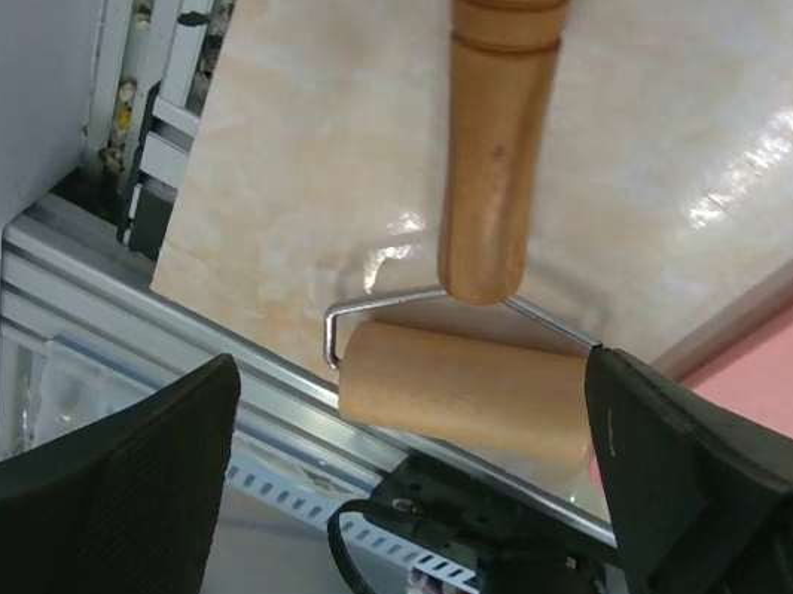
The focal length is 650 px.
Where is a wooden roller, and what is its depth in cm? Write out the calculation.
Location: (460, 390)
Edges: (459, 444), (477, 342)
Size in pixels = √((477 − 459)² + (444 − 342)²) = 104 px
Actual size ≈ 3.9 cm
Depth = focal length × actual size ÷ size in pixels = 650 × 3.9 ÷ 104 = 24.4 cm
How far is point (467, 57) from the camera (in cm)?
15.6
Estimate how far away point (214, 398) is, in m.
0.13
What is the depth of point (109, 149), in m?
0.30
